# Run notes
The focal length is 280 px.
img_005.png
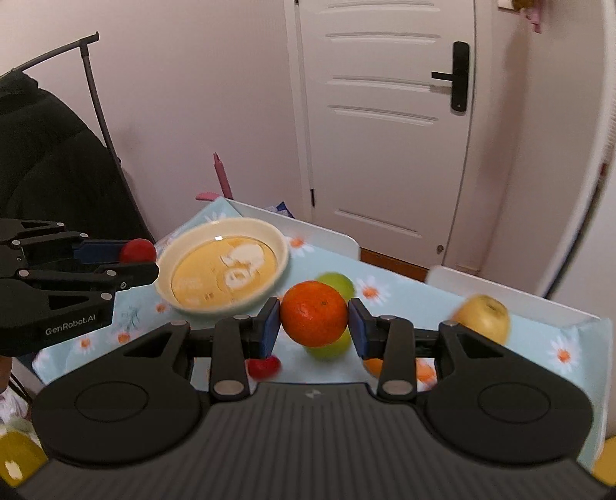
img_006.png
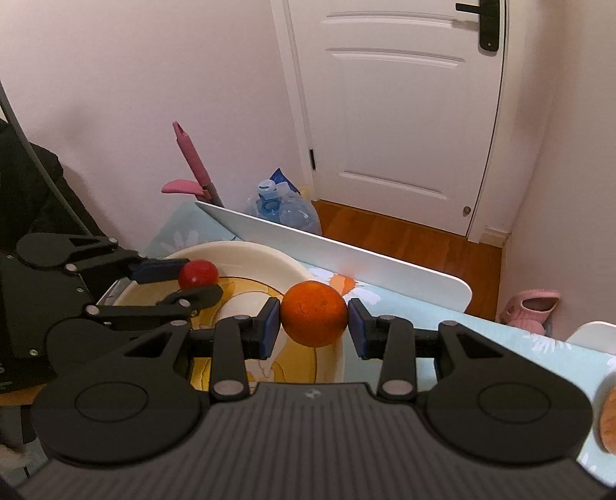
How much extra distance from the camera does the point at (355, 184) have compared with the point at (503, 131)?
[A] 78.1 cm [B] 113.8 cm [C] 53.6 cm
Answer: [C] 53.6 cm
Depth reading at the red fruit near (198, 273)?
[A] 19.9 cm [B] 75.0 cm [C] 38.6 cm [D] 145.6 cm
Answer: [A] 19.9 cm
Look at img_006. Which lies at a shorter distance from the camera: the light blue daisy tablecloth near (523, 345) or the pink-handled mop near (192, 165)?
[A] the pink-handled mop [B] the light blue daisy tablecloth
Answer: [B] the light blue daisy tablecloth
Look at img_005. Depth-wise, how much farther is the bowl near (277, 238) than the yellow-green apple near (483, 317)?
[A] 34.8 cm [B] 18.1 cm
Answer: [B] 18.1 cm
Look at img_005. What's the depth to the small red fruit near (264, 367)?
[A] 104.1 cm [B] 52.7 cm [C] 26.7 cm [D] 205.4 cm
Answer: [C] 26.7 cm
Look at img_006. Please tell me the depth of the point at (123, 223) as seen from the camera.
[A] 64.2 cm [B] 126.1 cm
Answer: [A] 64.2 cm
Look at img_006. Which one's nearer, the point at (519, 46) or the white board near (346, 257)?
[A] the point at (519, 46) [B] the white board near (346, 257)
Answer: [B] the white board near (346, 257)
